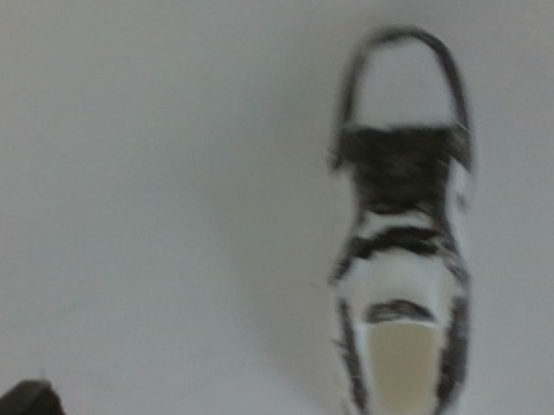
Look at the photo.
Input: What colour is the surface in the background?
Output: Pale grey
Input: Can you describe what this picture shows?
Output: A blurry black-and-white object with a rounded loop at one end and a beige patch at the other lies on a plain pale surface, with a bit of something dark in a lower corner.
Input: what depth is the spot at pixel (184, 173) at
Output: 371 mm
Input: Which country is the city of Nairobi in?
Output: Kenya
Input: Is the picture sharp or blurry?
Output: Blurry
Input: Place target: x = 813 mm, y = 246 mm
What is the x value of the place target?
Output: 813 mm
